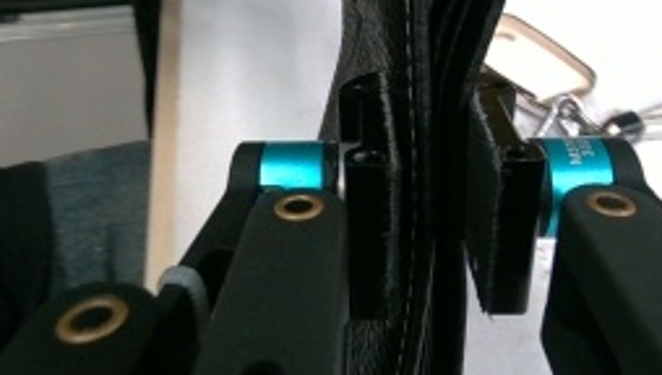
Which one is farther, camera-wise: the stitched wallet at column 426, row 6 or the point at column 613, row 324? Answer: the stitched wallet at column 426, row 6
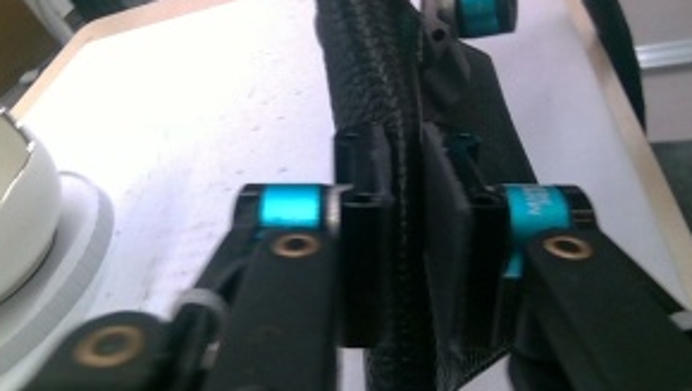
Which one is farther, camera-wise: the point at column 456, row 158 or the wallet at column 385, row 91? Answer: the wallet at column 385, row 91
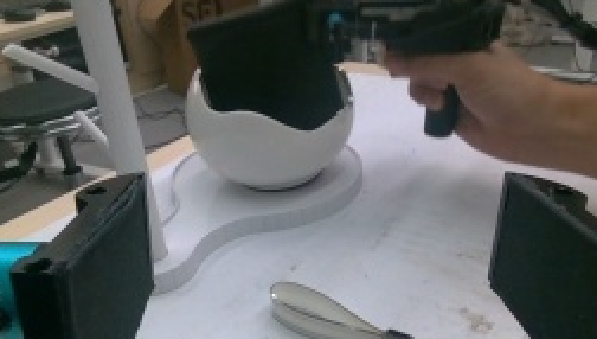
Which one is farther, camera-wise: the white bowl at column 273, row 148 or the point at column 136, row 58? Answer: the point at column 136, row 58
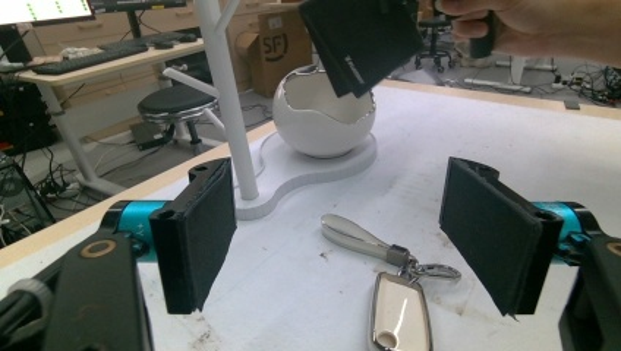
Which one is farther, camera-wise: the wallet at column 362, row 40 or the point at column 384, row 195? Answer: the point at column 384, row 195
